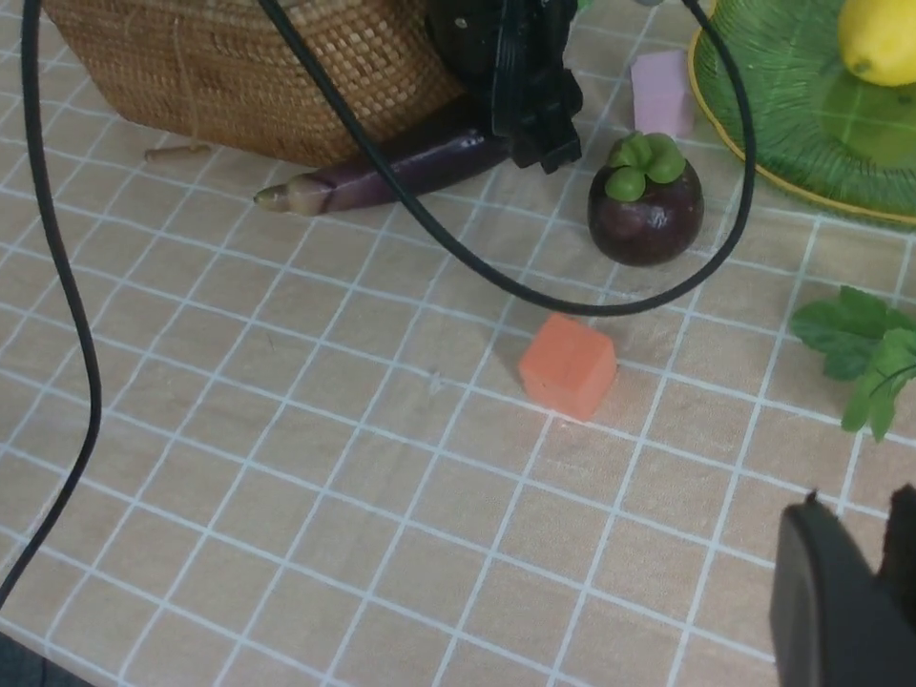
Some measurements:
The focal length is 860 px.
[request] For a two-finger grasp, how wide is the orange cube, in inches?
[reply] 1.9 inches
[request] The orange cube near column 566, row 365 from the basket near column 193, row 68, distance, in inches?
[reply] 11.6 inches
